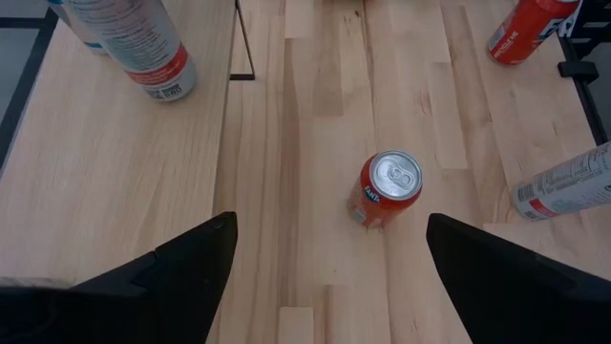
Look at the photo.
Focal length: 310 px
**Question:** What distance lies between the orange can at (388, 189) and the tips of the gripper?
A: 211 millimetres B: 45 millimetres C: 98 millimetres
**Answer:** A

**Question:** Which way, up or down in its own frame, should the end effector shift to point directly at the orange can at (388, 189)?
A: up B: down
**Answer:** B

